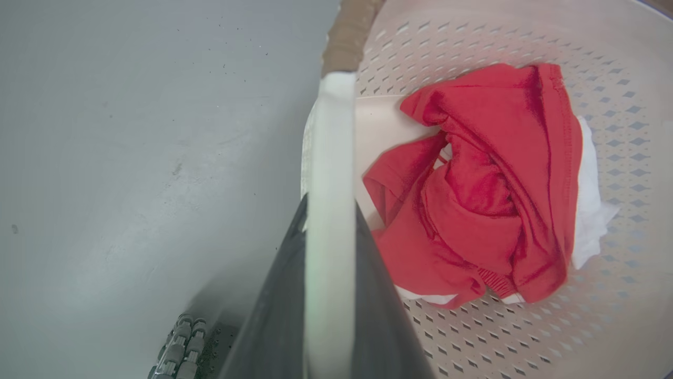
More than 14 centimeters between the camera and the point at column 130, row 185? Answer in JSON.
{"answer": true}

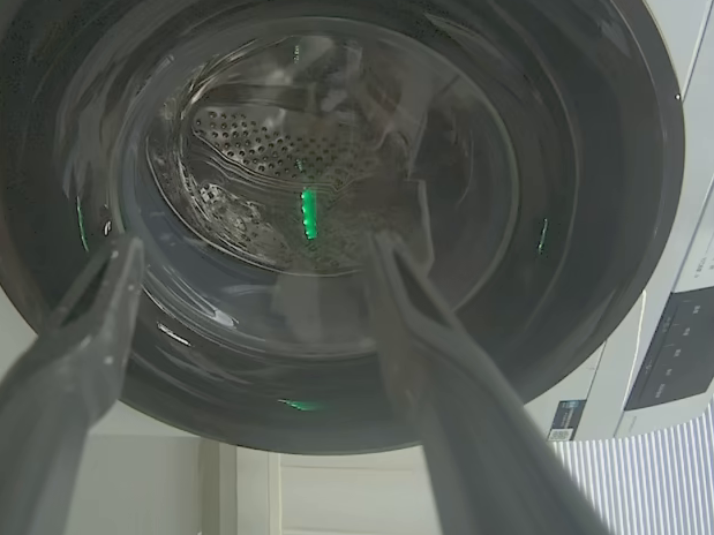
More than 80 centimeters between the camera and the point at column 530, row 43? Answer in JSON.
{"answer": false}

